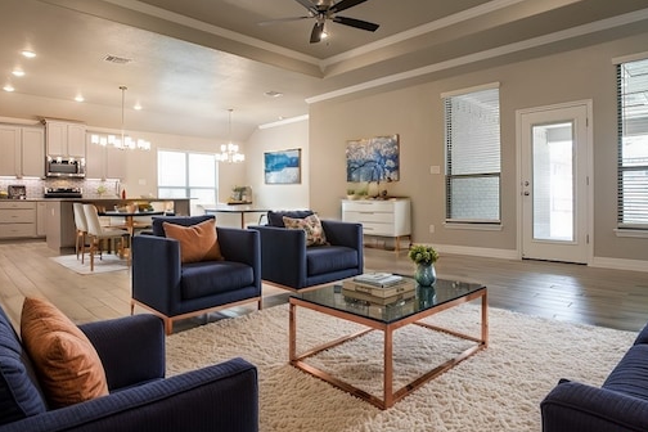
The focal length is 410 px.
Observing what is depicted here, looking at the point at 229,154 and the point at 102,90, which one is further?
the point at 229,154

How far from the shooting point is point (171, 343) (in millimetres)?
2676

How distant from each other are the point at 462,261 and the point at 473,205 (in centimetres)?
113

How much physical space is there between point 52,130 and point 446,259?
8523 mm

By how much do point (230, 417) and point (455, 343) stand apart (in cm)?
196

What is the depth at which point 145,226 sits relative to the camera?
259 inches

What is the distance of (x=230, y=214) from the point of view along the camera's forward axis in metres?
10.2

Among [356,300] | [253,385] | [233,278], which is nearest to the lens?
[253,385]

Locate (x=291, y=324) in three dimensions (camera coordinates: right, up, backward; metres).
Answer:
(-0.19, -0.61, -2.34)

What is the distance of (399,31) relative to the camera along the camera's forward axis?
18.2ft

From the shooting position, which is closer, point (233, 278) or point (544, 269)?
point (233, 278)

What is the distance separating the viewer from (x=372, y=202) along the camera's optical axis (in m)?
7.17

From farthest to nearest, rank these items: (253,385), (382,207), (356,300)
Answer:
1. (382,207)
2. (356,300)
3. (253,385)

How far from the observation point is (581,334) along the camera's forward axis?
2.74m

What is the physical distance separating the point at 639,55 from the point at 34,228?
35.5 feet

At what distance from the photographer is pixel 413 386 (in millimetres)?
2057

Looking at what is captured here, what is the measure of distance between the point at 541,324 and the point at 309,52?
5.12 meters

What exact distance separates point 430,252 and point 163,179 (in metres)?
9.55

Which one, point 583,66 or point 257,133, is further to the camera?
point 257,133

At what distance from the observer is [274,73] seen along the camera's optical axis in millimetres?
6516

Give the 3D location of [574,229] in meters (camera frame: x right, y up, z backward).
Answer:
(3.29, -0.17, -5.39)

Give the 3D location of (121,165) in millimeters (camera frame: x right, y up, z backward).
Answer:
(-4916, 1242, -9893)

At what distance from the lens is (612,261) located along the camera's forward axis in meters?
5.06
